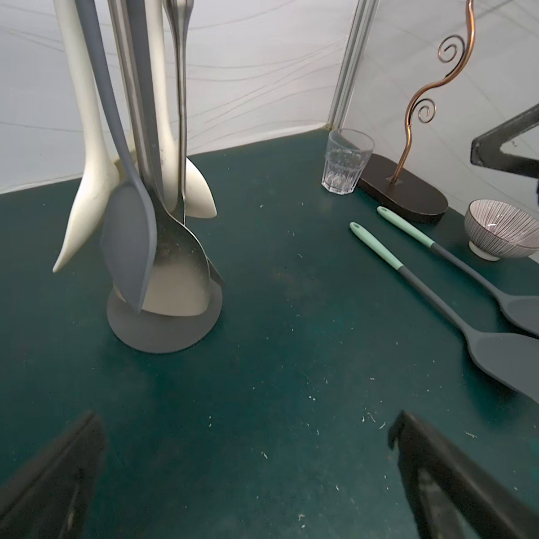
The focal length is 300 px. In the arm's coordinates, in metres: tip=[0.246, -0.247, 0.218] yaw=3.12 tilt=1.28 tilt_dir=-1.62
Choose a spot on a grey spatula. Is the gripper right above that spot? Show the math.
Grey spatula: at (534, 365)
Spot straight below the gripper: (222, 530)
Offset right in the image: about 0.326 m
Offset up in the image: about 0.129 m
Image right, in the arm's axes = (cos(yaw), sin(yaw)) = (cos(3.12), sin(3.12)) = (-1.000, 0.022)
Image up, in the arm's axes = (-sin(yaw), cos(yaw)) = (-0.022, -1.000)
Move = offset right * image right + offset up * image up = 0.326 * (-1.000, 0.022) + 0.129 * (-0.022, -1.000) = (-0.329, -0.122) m
Target = tip + move = (0.246, -0.247) + (-0.329, -0.122) = (-0.083, -0.369) m
Length of the move = sqrt((-0.329)^2 + (-0.122)^2) = 0.351 m
Lined up (within 0.02 m)? 0.351 >= 0.02, so no
